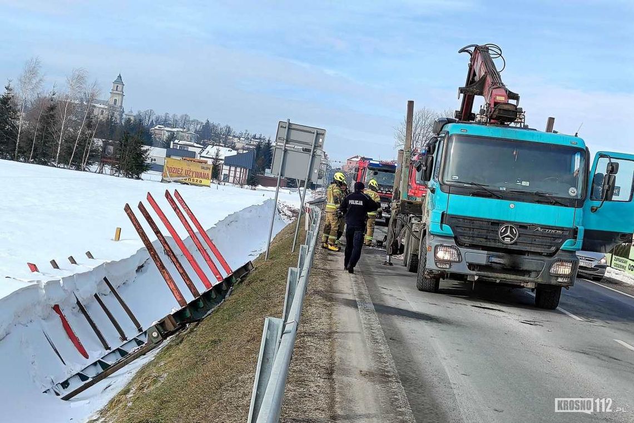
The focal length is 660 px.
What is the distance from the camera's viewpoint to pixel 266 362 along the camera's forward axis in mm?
3807

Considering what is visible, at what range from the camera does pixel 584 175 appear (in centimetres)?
1068

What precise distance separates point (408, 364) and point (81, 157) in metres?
71.7

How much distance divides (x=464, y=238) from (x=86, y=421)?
6281 millimetres

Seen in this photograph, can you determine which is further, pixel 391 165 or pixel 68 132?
pixel 68 132

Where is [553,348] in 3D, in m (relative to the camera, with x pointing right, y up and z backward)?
(3.05, -1.76, -8.49)

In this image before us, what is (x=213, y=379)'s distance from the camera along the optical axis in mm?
6512

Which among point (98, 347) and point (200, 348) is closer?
point (200, 348)

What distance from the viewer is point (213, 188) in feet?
224

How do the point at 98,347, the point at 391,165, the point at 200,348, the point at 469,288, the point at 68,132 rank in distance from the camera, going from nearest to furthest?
1. the point at 200,348
2. the point at 98,347
3. the point at 469,288
4. the point at 391,165
5. the point at 68,132

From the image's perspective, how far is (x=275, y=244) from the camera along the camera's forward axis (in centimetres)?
2497

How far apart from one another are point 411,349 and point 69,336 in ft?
20.1

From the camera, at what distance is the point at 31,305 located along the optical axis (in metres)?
9.90

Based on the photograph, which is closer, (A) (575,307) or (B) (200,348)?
(B) (200,348)

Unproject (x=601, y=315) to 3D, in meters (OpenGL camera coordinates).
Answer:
(5.47, -2.00, -12.66)

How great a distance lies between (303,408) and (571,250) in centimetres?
715

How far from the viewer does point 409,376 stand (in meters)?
6.39

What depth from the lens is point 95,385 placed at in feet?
33.6

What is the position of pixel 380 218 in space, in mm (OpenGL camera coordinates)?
(2870, -303, -29938)

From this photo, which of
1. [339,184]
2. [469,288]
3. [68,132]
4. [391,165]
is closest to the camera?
[469,288]

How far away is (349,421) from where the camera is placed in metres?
4.88

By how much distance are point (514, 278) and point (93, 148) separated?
7238 centimetres

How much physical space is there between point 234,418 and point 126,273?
418 inches
